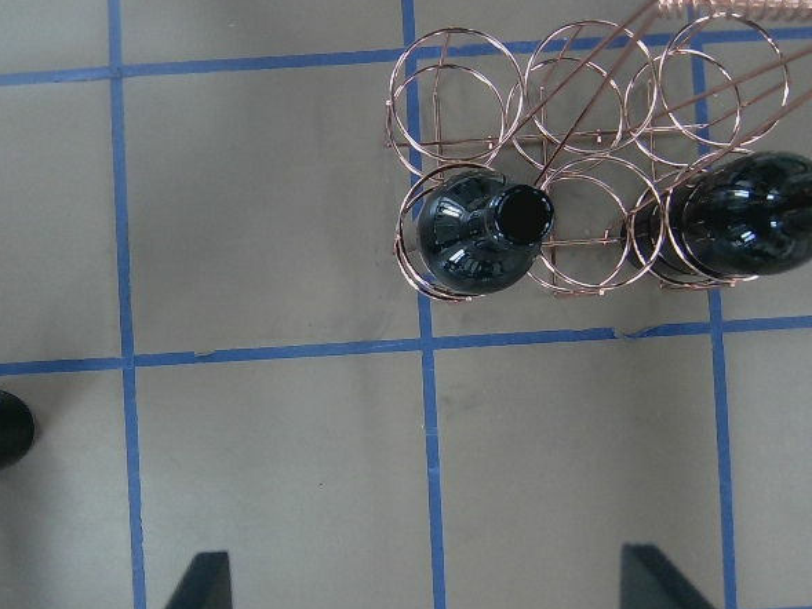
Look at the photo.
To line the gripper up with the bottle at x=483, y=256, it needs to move 4.6 centimeters to the right.
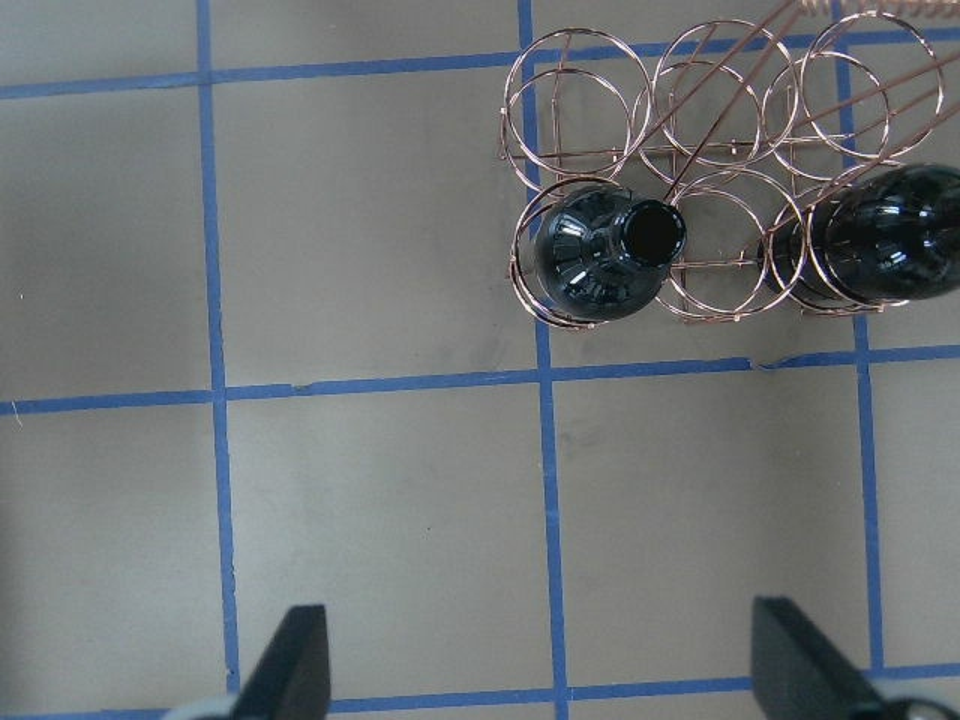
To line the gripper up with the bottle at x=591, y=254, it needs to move 3.9 centimeters to the right.
